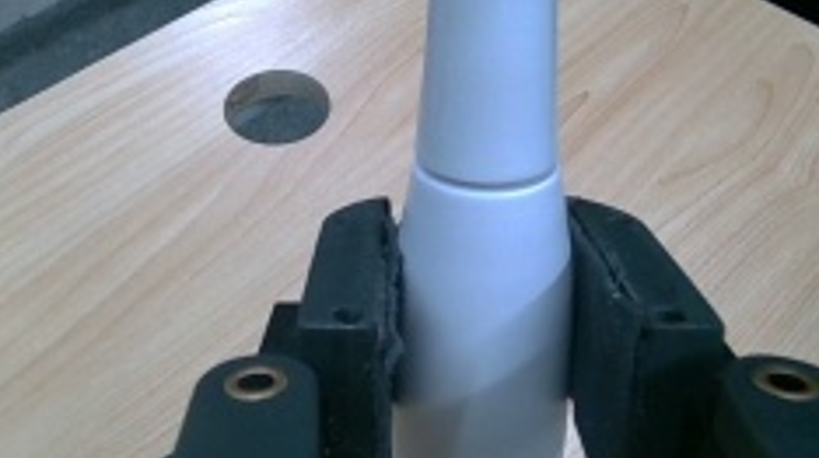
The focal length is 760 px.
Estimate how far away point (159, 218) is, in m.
0.313
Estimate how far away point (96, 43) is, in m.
1.260
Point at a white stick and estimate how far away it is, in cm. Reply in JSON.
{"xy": [484, 229], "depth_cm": 8.8}
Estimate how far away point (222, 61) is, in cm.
37.3
